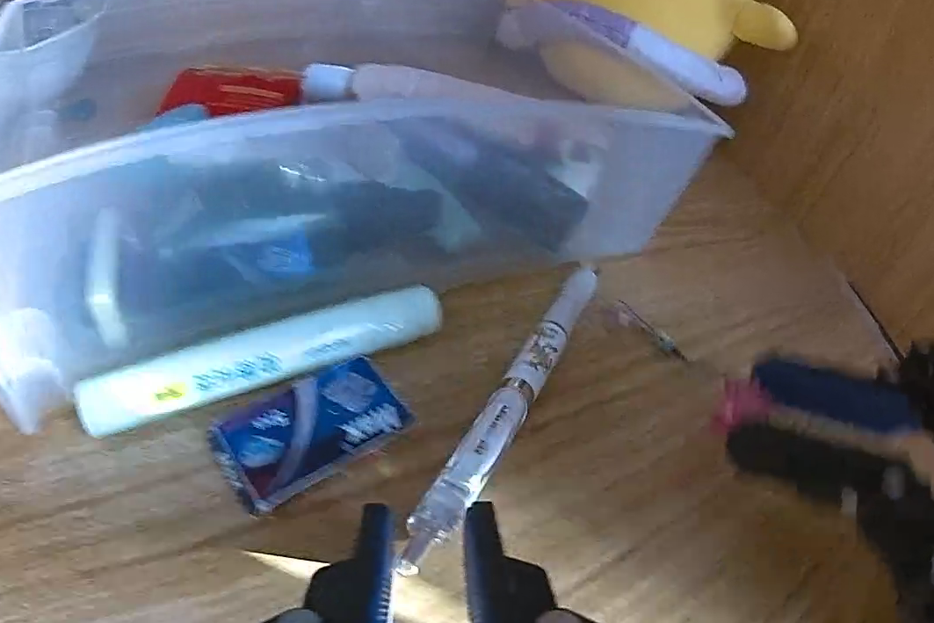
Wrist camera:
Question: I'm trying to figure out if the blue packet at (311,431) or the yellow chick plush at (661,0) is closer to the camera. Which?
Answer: blue packet

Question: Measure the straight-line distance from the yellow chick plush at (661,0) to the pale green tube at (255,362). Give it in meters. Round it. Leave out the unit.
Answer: 0.30

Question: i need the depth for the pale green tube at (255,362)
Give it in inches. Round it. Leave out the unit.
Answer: 5

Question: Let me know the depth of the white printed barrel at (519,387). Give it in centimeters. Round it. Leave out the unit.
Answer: 16

